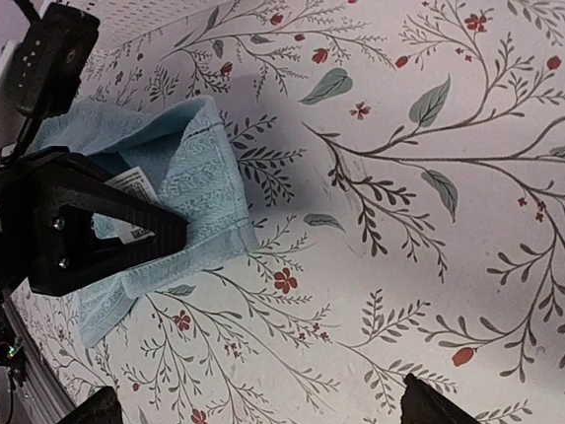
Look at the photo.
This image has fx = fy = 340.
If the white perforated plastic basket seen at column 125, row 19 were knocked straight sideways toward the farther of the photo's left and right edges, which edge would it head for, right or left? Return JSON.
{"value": "right"}
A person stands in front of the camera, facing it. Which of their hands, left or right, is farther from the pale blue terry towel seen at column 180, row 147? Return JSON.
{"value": "left"}
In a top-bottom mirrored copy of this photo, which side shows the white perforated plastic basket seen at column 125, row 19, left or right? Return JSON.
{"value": "left"}
